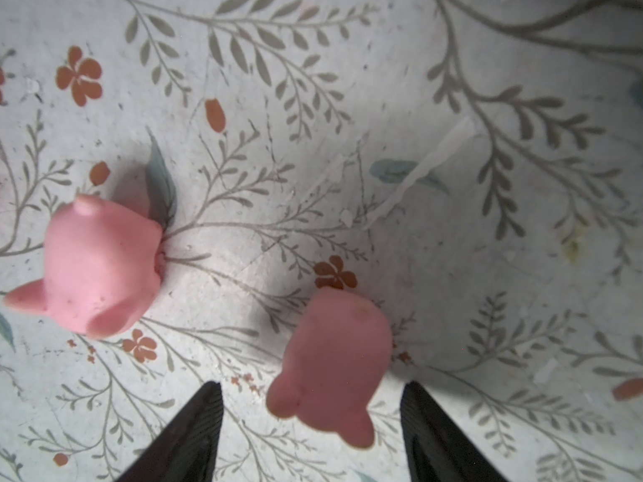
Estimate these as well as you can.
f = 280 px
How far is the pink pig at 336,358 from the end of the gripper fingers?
About 26 millimetres from the pink pig at 336,358.
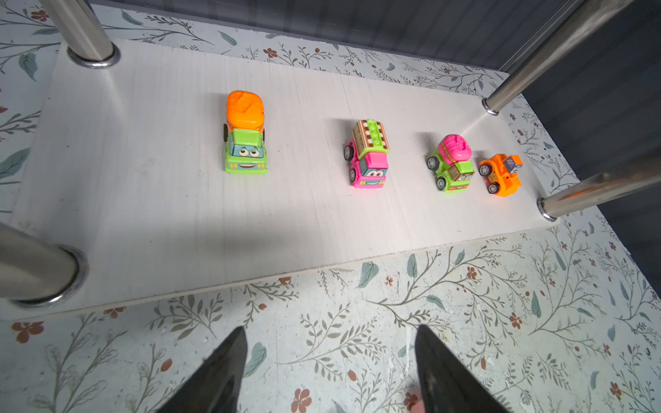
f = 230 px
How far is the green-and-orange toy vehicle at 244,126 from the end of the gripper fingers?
About 135 millimetres from the green-and-orange toy vehicle at 244,126.
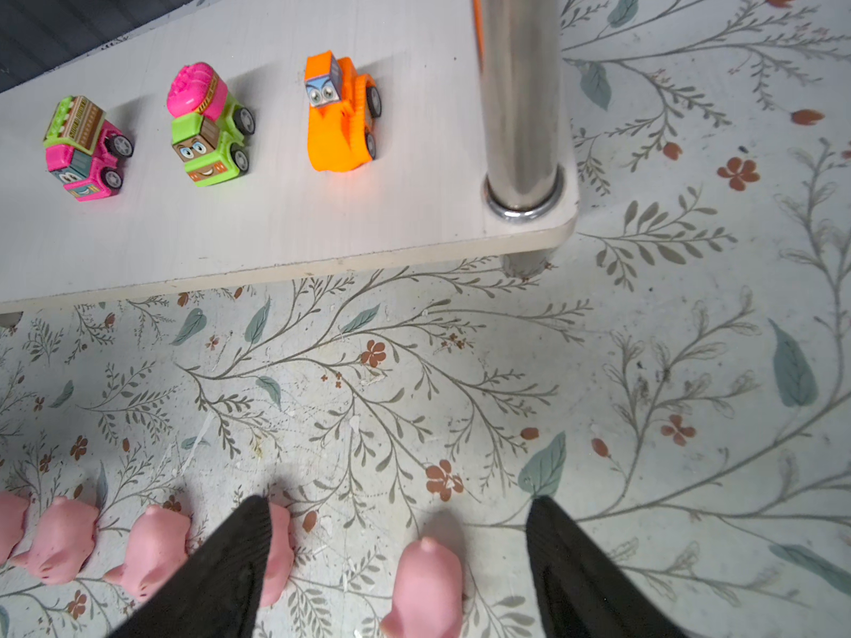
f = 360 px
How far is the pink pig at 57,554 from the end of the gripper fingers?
About 265 millimetres from the pink pig at 57,554.
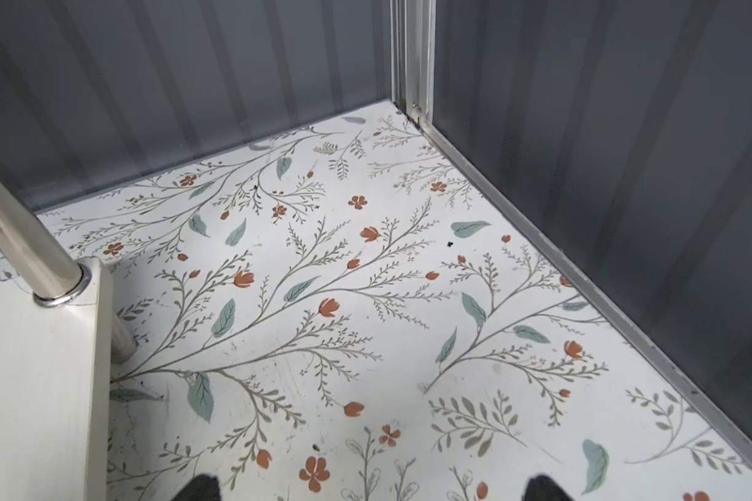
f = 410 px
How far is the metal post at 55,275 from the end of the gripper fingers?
About 223 millimetres from the metal post at 55,275.
